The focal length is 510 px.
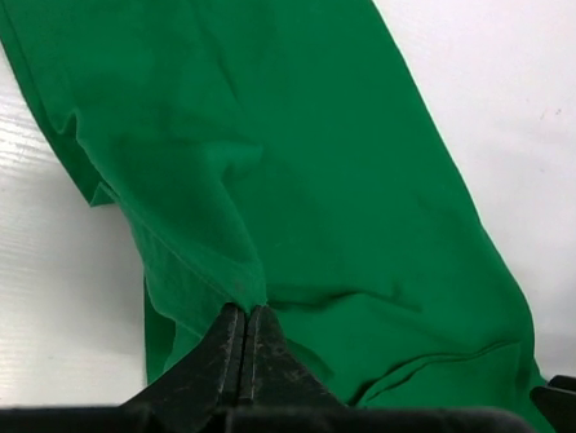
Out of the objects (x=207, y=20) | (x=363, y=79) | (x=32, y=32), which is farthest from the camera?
(x=363, y=79)

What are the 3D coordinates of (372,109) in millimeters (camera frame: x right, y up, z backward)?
(59, 75, -365)

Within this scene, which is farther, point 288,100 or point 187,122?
point 288,100

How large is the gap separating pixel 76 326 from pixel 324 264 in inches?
6.65

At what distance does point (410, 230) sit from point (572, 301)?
0.669 feet

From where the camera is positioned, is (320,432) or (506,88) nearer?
(320,432)

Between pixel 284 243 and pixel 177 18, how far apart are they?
0.510ft

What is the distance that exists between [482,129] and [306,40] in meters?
0.17

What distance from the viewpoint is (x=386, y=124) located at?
14.62 inches

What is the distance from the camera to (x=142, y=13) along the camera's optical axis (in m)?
0.30

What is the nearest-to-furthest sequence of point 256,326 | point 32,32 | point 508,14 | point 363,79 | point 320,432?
point 320,432 < point 256,326 < point 32,32 < point 363,79 < point 508,14

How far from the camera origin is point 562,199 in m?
0.45

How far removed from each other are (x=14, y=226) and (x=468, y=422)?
1.008ft

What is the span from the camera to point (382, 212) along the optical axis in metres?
0.37

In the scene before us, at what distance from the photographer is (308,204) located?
0.35 meters

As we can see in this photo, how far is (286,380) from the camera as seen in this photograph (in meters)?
0.09

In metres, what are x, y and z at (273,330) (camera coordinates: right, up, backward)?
(-0.004, -0.027, -0.117)

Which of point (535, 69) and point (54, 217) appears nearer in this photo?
point (54, 217)

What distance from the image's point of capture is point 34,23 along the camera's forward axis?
28.1 cm

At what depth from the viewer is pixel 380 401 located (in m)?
0.38

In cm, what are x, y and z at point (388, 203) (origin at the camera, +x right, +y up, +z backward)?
(7.3, 0.9, -37.5)

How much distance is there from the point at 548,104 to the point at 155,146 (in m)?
0.33

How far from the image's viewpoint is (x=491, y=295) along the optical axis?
0.41m
